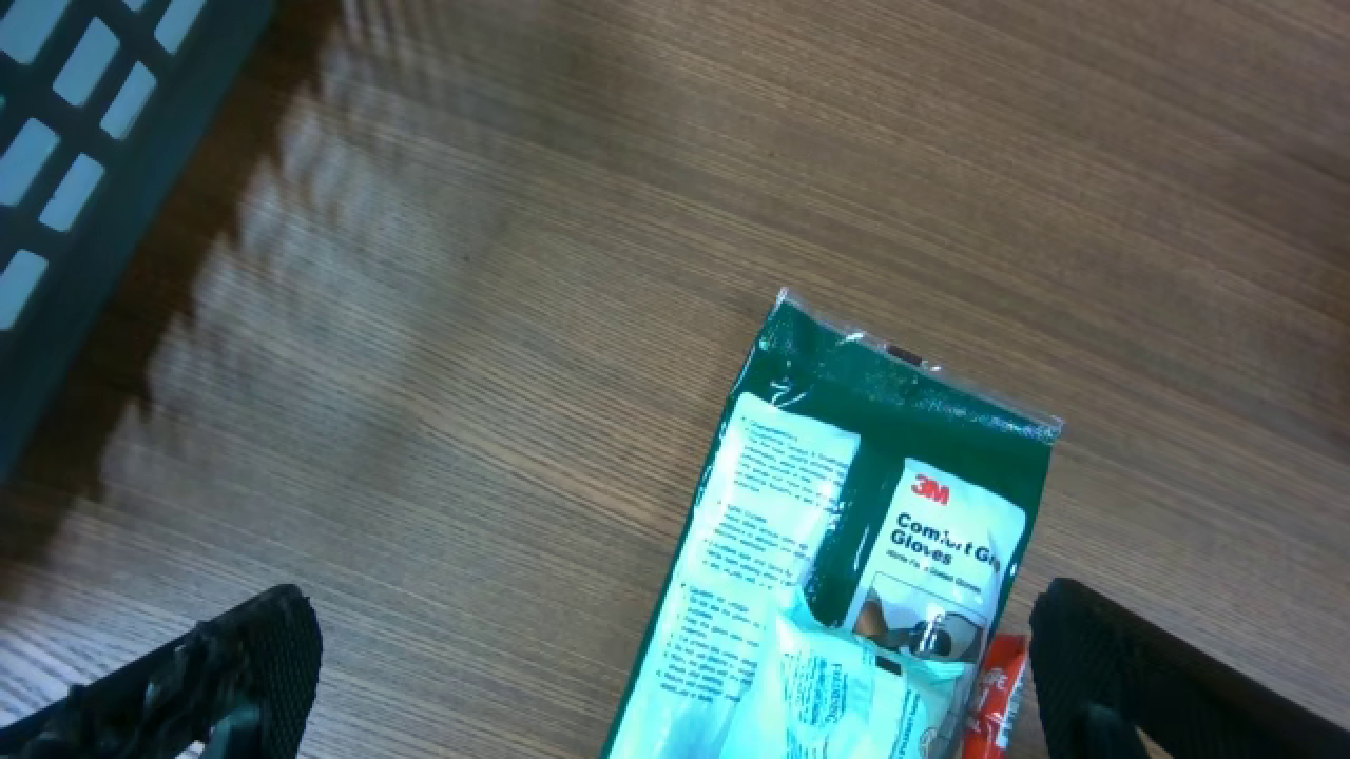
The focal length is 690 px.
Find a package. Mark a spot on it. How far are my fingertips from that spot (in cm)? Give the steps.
Where the fingertips would meet: at (671, 624), depth ~ 9.5 cm
Package: at (874, 481), depth ~ 27.0 cm
Forward = object depth - fingertip depth = 27.0 - 9.5 = 17.5 cm
Right of the fingertips ~ 7.8 cm
Down from the fingertips ~ 0.6 cm
Straight-line distance = sqrt(forward**2 + right**2 + down**2) = sqrt(17.5**2 + 7.8**2 + 0.6**2) = 19.2 cm
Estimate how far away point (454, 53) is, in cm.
30.4
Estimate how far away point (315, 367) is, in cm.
27.4
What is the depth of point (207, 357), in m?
0.271
